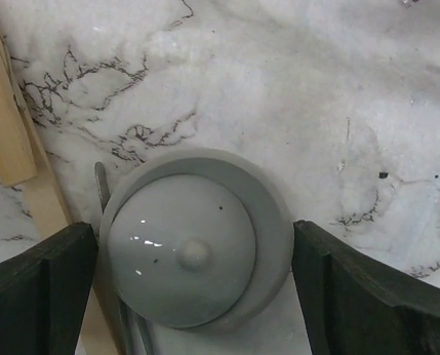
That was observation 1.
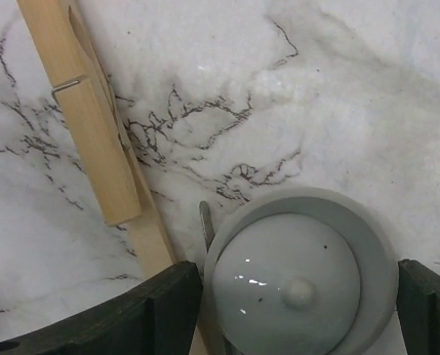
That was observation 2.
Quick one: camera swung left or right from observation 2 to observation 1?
Right.
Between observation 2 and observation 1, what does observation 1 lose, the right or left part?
Left.
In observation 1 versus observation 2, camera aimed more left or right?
Right.
